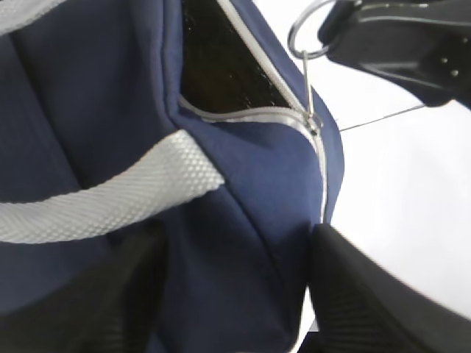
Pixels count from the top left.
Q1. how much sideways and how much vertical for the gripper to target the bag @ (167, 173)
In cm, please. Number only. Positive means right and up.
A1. -2.3, 3.3

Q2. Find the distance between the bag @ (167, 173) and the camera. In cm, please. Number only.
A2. 10.7

